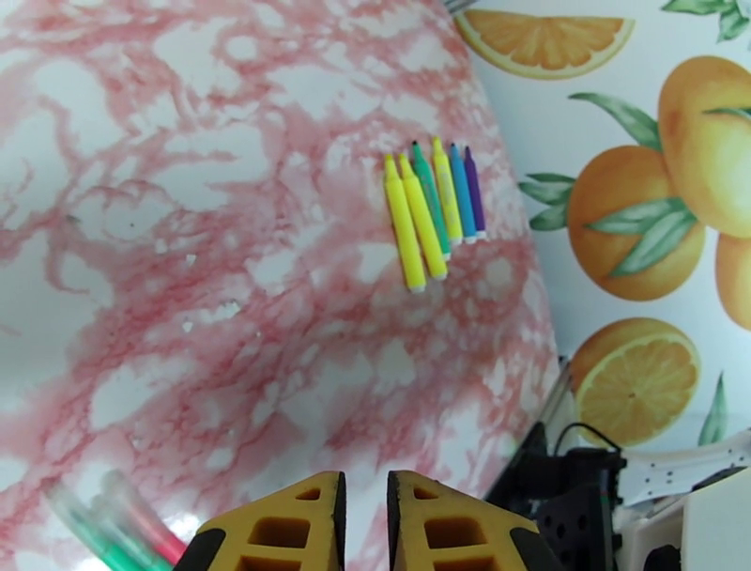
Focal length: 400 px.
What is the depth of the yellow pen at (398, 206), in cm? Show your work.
Actual size ≈ 12.3 cm
Opposite edges: (387, 155), (418, 291)
Size in pixels = √((418 - 387)² + (291 - 155)²) = 139 px
Depth = focal length · actual size / size in pixels = 400 · 12.3 / 139 = 35.4 cm
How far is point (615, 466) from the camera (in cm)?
34.1
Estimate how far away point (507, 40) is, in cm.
58.4
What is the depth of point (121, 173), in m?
0.178
